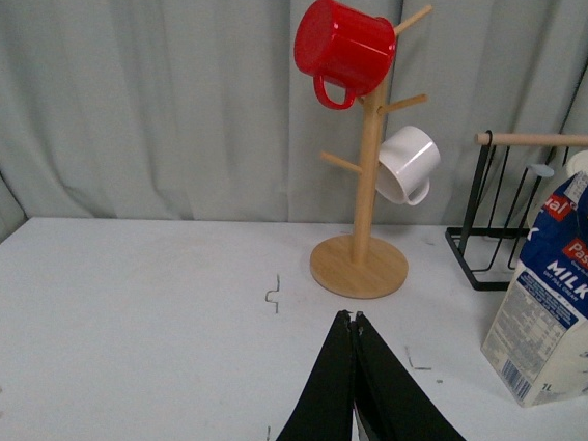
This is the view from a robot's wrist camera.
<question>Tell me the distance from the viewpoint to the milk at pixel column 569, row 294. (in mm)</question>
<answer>320</answer>
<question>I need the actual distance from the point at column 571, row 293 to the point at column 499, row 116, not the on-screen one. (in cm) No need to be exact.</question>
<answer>29</answer>
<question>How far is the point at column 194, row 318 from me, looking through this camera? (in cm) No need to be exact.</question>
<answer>46</answer>
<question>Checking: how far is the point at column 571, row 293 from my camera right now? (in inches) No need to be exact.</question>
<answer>13</answer>
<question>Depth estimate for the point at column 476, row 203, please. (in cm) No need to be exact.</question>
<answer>55</answer>
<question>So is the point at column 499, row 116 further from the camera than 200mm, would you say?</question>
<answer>yes</answer>
